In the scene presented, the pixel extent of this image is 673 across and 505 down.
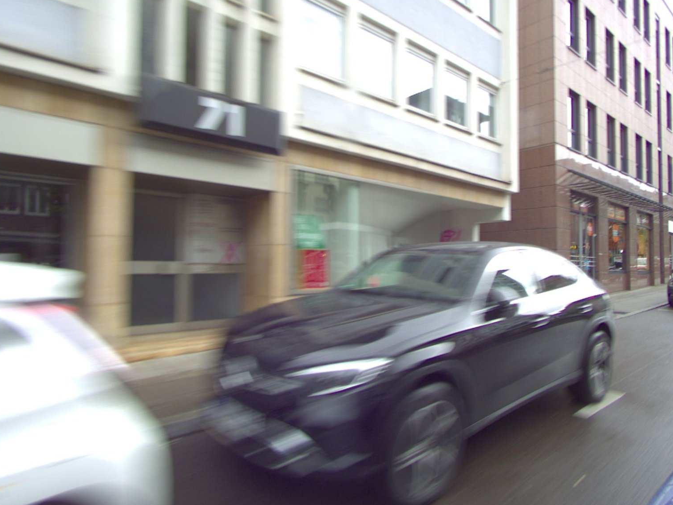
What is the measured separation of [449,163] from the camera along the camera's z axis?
973 cm

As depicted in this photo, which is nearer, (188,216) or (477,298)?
(477,298)

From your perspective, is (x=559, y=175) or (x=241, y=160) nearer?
(x=241, y=160)

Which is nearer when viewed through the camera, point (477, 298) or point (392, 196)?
point (477, 298)

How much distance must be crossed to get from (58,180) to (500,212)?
10029 mm

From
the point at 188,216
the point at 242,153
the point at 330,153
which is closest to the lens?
the point at 242,153

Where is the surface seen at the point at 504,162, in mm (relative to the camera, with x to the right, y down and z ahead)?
(4420, -2277, 11624)

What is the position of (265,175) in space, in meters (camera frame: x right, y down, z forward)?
(-1.09, -1.15, 6.77)

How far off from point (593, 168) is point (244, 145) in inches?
558

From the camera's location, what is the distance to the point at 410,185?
9.03m

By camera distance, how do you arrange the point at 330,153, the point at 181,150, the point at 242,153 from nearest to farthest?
the point at 181,150
the point at 242,153
the point at 330,153

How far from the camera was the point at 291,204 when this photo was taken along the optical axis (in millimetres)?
7998

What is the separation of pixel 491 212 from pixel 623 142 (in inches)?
433

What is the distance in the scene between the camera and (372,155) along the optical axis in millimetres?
8226

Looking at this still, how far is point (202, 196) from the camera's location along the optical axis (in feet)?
23.4

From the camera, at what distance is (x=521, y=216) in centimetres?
1472

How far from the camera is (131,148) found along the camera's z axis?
5519mm

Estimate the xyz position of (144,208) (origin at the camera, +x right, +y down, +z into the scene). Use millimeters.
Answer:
(-2868, -634, 6594)

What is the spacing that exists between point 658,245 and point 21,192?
80.4ft

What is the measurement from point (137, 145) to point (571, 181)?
13556mm

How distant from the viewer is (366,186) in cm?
833

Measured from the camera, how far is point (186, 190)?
22.8 feet

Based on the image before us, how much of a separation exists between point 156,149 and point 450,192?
21.4ft
